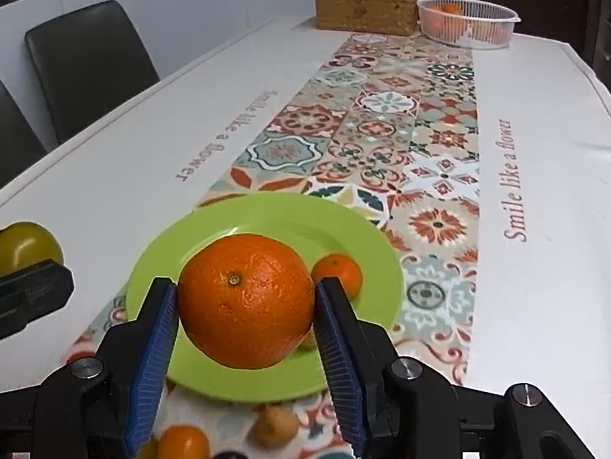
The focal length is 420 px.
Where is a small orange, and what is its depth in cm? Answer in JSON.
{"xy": [184, 451], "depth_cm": 20.3}
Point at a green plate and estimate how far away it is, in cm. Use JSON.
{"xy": [313, 226], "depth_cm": 37.8}
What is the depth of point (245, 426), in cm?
23.7
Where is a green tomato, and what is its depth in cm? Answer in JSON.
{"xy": [24, 245], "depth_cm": 13.5}
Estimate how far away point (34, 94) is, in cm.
104.8
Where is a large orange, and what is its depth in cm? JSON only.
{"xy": [245, 291], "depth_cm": 10.5}
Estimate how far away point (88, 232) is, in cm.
43.1
